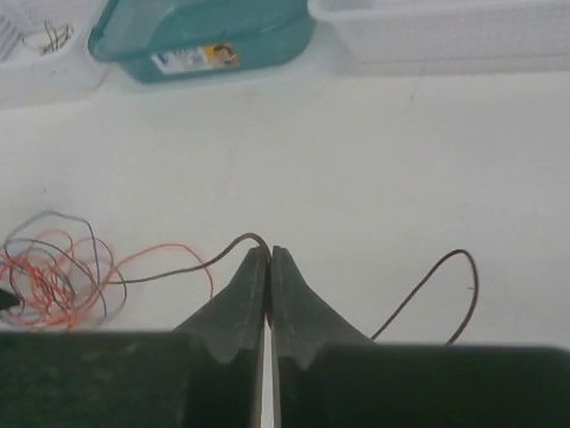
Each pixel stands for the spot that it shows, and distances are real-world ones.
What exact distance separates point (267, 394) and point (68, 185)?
42.6 centimetres

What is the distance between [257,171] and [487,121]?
0.870 feet

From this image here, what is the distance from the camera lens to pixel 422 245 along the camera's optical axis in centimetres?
46.0

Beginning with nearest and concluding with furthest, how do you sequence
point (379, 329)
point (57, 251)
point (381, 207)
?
point (379, 329) → point (381, 207) → point (57, 251)

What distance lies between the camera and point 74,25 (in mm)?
907

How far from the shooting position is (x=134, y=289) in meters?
0.528

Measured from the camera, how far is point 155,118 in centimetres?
67.8

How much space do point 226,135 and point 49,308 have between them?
306mm

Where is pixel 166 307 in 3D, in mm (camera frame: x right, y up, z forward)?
(-129, -100, 504)

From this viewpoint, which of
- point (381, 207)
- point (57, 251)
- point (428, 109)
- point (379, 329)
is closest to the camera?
point (379, 329)

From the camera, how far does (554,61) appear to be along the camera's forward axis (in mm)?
513

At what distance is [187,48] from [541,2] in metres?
0.419

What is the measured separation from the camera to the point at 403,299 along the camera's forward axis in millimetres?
437

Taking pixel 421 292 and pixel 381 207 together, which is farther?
pixel 381 207

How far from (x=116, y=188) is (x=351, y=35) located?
36.2 cm

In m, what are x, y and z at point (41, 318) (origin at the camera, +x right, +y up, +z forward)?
(-0.288, -0.123, 0.541)

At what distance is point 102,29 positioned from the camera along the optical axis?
0.714 m

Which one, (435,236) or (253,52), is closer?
(435,236)

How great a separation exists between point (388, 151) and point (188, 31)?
0.443m

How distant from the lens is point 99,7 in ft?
2.359

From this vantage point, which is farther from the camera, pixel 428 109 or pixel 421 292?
pixel 428 109

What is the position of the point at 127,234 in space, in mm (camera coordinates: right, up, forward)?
(-197, -24, 575)

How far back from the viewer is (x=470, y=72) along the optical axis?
0.548 meters
